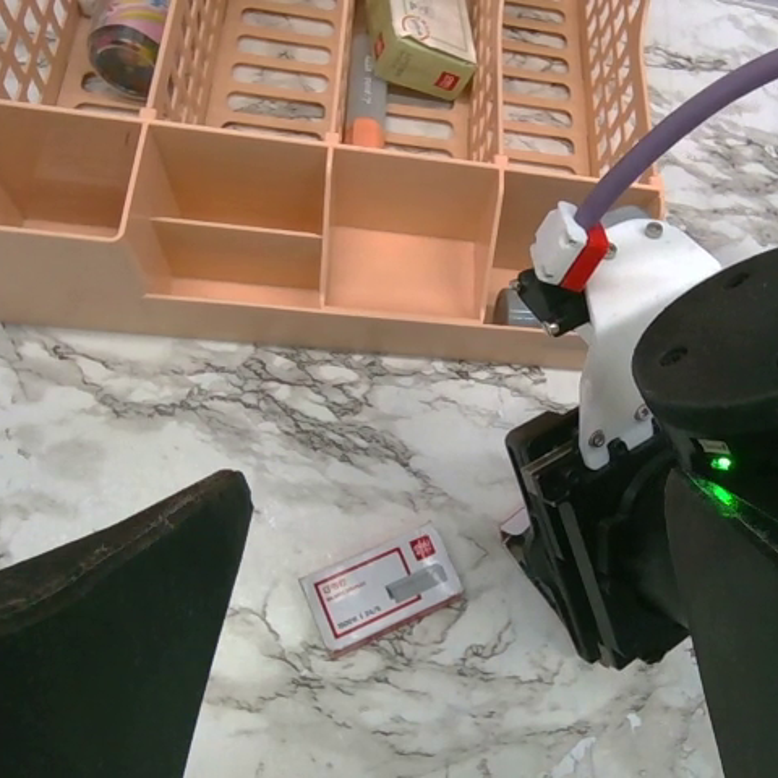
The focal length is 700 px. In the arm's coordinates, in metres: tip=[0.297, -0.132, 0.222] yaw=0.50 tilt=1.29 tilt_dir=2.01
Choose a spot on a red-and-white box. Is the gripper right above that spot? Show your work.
Red-and-white box: at (394, 582)
Where the gripper would land: (381, 605)
Gap right in the image ~ 0.006 m
Gap up in the image ~ 0.011 m
Image right, in the arm's axes = (cos(yaw), sin(yaw)) = (cos(0.50), sin(0.50)) = (0.878, 0.479)
Image up, in the arm's axes = (-sin(yaw), cos(yaw)) = (-0.479, 0.878)
Move = gap right * image right + gap up * image up = 0.006 * (0.878, 0.479) + 0.011 * (-0.479, 0.878) = (0.000, 0.013) m
Goal = tip + move = (0.297, -0.132) + (0.000, 0.013) = (0.297, -0.119) m
Length of the move = sqrt(0.000**2 + 0.013**2) = 0.013 m
Lined up (within 0.02 m)? 0.013 < 0.02, so yes
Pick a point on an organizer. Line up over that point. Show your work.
Organizer: at (94, 206)
Where the gripper would land: (381, 605)
Gap right in the image ~ -0.160 m
Gap up in the image ~ 0.193 m
Image right, in the arm's axes = (cos(yaw), sin(yaw)) = (cos(0.50), sin(0.50)) = (0.878, 0.479)
Image up, in the arm's axes = (-sin(yaw), cos(yaw)) = (-0.479, 0.878)
Move = gap right * image right + gap up * image up = -0.160 * (0.878, 0.479) + 0.193 * (-0.479, 0.878) = (-0.233, 0.093) m
Goal = tip + move = (0.297, -0.132) + (-0.233, 0.093) = (0.064, -0.039) m
Length of the move = sqrt((-0.233)**2 + 0.093**2) = 0.251 m
Lined up already (within 0.02 m)? 0.251 >= 0.02, so no
